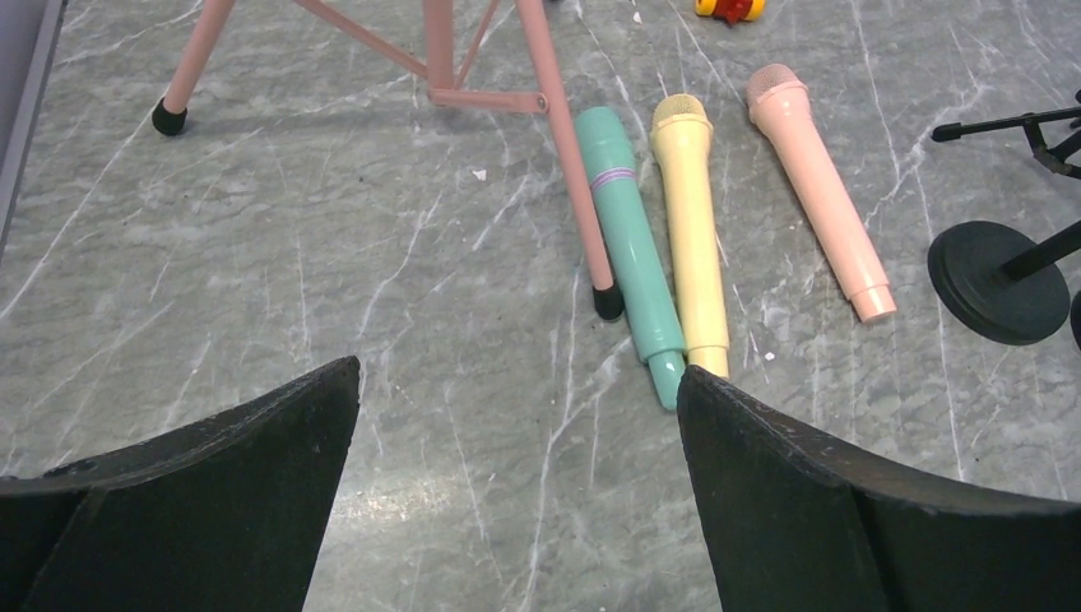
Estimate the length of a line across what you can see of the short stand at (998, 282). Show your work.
True size: about 10.9 cm
Edge pixels: (932, 282), (1064, 283)
Size in pixels = sqrt((1064 - 932)^2 + (283 - 282)^2) = 132 px
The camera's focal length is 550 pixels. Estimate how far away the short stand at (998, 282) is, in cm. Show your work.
Distance from the camera = focal length * true size / size in pixels = 550 * 10.9 / 132 = 45.4 cm
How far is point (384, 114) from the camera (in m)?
0.451
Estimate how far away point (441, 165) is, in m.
0.436
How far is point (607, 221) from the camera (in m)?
0.403
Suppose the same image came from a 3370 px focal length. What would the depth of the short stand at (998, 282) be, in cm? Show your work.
Distance from the camera = focal length * true size / size in pixels = 3370 * 10.9 / 132 = 278.3 cm
